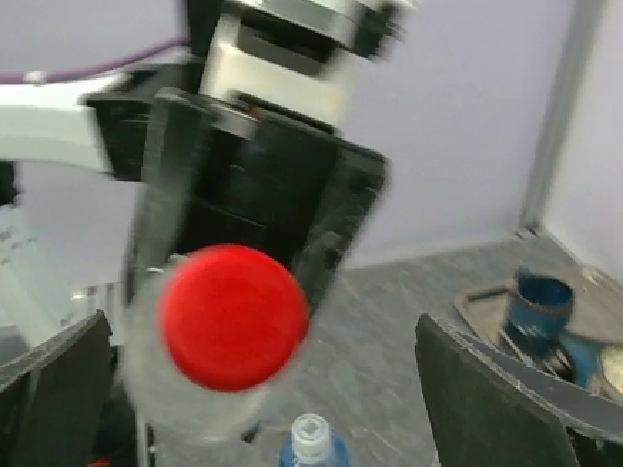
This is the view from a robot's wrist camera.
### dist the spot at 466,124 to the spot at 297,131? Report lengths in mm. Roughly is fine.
754 mm.

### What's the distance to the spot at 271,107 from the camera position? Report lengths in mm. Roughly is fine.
236 mm.

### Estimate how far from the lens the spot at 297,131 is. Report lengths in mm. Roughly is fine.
229 mm.

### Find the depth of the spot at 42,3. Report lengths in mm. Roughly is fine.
654 mm.

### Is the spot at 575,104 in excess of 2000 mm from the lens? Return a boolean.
False

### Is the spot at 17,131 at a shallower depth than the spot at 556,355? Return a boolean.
True

